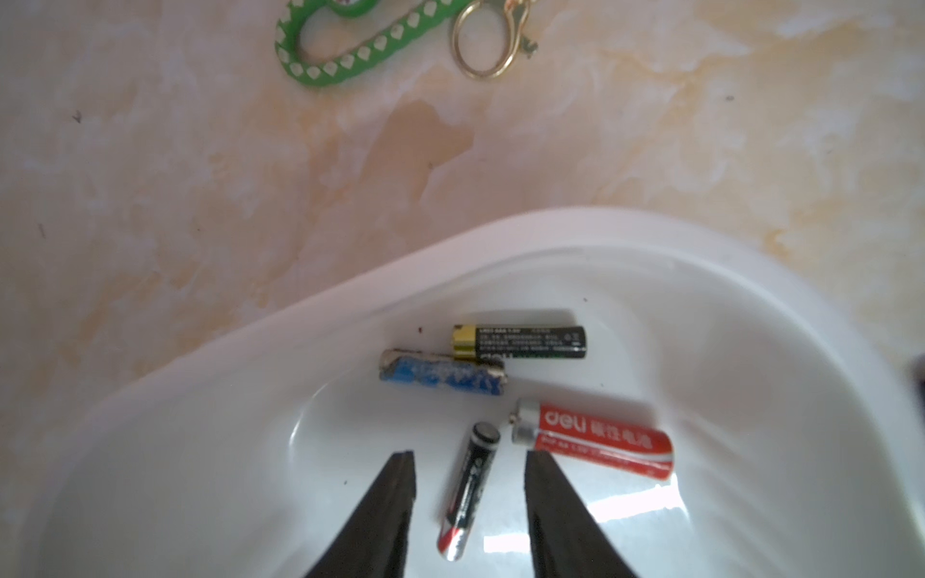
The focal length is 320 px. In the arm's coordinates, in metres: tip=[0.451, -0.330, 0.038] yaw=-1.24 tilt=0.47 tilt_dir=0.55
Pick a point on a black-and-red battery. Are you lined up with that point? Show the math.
Black-and-red battery: at (467, 490)
Going straight down, the gripper lands at: (472, 438)
Error right in the picture: about -0.002 m
Error up in the picture: about -0.017 m
Picture right, in the arm's axes = (cos(yaw), sin(yaw)) = (cos(-1.24), sin(-1.24)) = (0.325, -0.946)
Picture up, in the arm's axes = (-sin(yaw), cos(yaw)) = (0.946, 0.325)
Move = error right * picture right + error up * picture up = -0.002 * (0.325, -0.946) + (-0.017) * (0.946, 0.325) = (-0.017, -0.004) m
Goal = tip + move = (0.451, -0.330) + (-0.017, -0.004) = (0.434, -0.334) m
Distance to move = sqrt((-0.017)^2 + (-0.004)^2) = 0.017 m
Lined up (within 0.02 m)? 0.017 < 0.02, so yes
